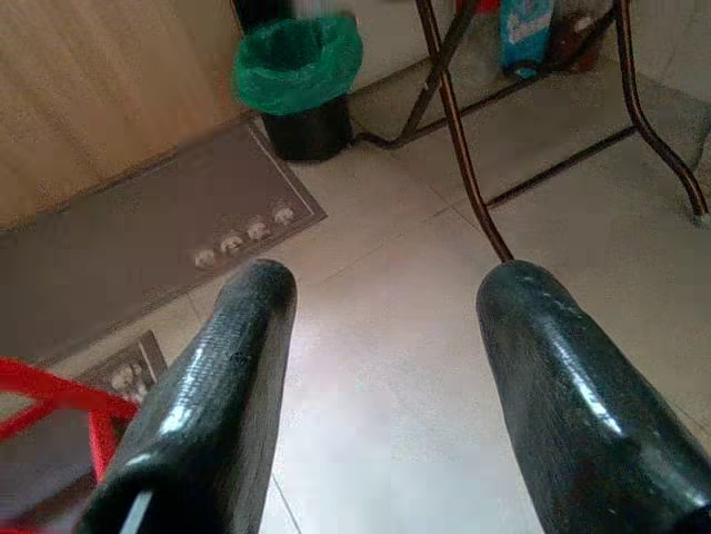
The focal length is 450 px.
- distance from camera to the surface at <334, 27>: 1011 millimetres
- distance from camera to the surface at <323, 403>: 794 millimetres
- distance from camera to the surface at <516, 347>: 80 millimetres
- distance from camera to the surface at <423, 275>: 906 millimetres
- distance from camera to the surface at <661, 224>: 895 millimetres
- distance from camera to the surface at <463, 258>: 913 millimetres
